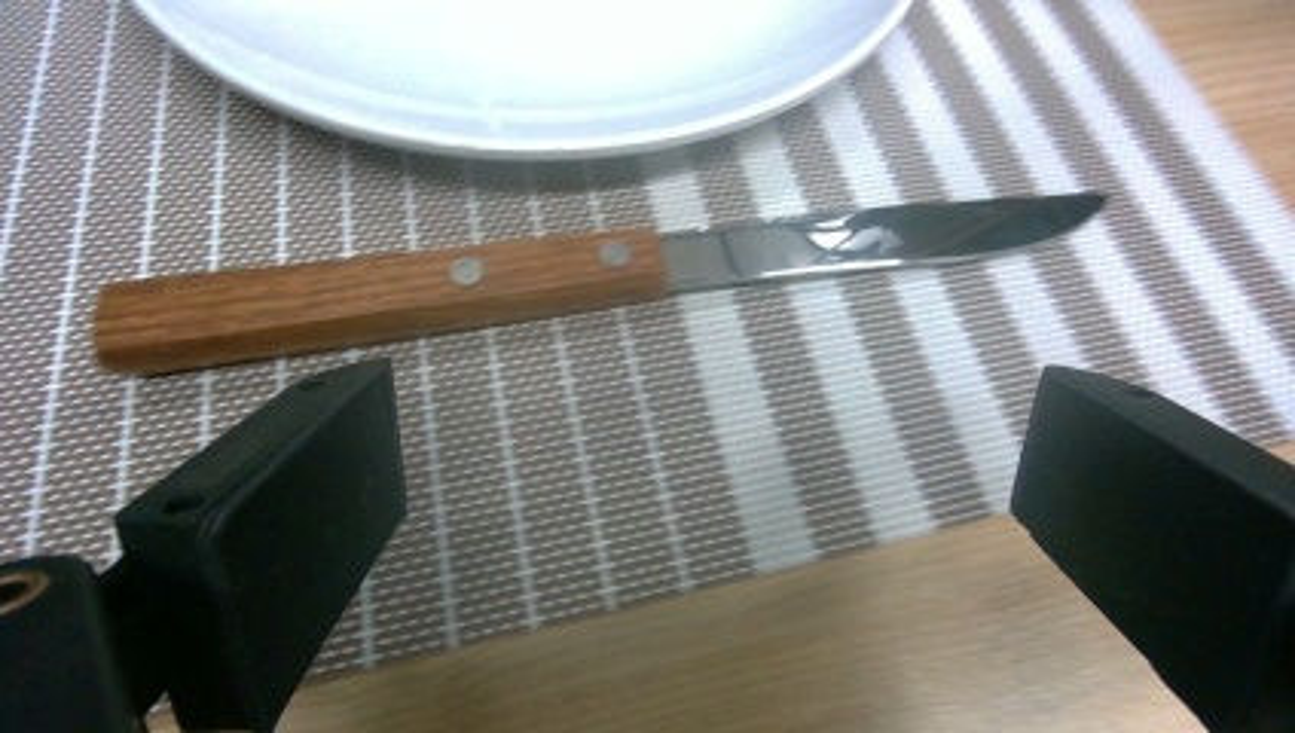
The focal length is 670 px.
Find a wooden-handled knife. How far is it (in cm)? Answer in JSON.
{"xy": [536, 273], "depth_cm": 12.2}
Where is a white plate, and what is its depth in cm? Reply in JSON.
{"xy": [520, 77], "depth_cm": 15.3}
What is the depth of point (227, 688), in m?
0.060
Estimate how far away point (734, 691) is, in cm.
10.4
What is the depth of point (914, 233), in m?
0.143
